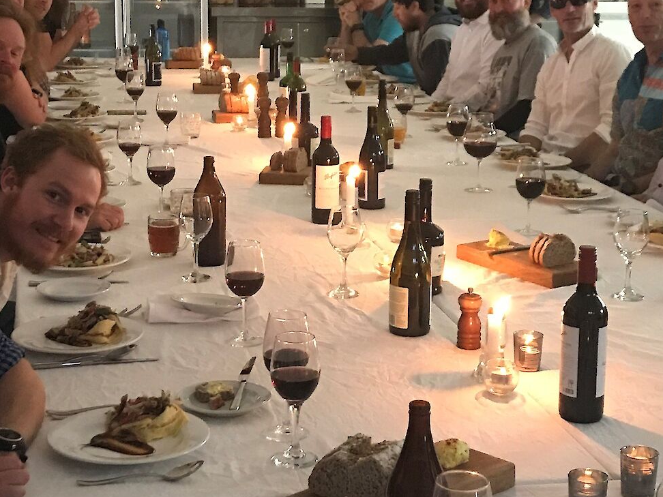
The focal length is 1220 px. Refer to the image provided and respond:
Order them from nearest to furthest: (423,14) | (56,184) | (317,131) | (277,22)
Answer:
1. (56,184)
2. (317,131)
3. (423,14)
4. (277,22)

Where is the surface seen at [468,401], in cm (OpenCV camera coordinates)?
(20, 23, 181)

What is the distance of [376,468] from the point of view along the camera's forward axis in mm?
1393

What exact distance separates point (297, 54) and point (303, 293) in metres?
6.65

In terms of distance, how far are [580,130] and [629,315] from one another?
8.39ft

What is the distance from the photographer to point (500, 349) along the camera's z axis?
186 centimetres

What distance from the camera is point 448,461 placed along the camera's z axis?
1470 mm

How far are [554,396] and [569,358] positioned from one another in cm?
14

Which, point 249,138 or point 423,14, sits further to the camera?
point 423,14

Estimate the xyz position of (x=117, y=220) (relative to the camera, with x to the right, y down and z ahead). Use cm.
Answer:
(-52, -7, 297)

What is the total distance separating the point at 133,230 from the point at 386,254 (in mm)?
721

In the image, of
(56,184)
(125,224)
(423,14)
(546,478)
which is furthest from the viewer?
(423,14)

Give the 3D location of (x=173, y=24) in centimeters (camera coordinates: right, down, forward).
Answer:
(-118, -168, 913)

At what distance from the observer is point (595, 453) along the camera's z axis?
64.2 inches

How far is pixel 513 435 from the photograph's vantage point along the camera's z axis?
5.52 feet

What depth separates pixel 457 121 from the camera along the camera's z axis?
3832 millimetres

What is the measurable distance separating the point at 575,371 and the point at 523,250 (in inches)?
35.4

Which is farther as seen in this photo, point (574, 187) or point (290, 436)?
point (574, 187)

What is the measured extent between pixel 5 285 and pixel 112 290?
8.2 inches

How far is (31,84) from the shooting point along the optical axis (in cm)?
443

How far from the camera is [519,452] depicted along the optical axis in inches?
64.0

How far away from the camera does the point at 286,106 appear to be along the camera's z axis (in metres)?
4.50

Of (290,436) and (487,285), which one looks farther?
(487,285)
